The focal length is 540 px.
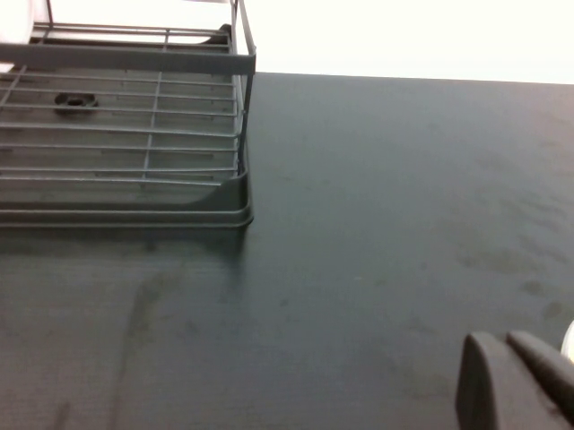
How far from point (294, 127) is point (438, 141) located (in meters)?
0.14

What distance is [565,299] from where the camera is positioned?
15.35 inches

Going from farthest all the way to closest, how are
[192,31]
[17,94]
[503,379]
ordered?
[192,31] > [17,94] > [503,379]

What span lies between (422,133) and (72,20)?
421 mm

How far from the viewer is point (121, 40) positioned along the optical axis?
2.076 ft

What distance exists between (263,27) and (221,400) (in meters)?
0.48

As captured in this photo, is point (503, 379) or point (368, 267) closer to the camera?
point (503, 379)

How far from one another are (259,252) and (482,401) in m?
0.29

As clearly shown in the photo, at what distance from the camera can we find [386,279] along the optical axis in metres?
0.38

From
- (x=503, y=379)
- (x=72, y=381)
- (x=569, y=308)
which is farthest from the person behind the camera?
(x=569, y=308)

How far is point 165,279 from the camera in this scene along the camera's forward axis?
356 millimetres

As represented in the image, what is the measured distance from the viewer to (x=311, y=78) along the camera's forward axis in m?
0.61

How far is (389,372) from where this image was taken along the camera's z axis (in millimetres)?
325

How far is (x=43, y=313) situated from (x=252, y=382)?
13.0cm

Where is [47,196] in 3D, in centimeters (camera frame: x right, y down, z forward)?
(-17.3, -2.2, 40.0)

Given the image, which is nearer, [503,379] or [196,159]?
[503,379]

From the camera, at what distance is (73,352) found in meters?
0.31

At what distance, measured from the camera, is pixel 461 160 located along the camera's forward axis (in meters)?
0.52

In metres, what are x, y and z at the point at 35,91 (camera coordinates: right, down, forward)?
(-0.232, -0.125, 0.509)

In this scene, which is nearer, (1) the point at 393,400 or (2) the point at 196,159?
(1) the point at 393,400

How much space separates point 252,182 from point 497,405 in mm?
372

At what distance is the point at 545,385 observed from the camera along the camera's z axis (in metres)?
0.10

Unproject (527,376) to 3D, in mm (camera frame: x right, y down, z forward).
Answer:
(42, 26, 95)
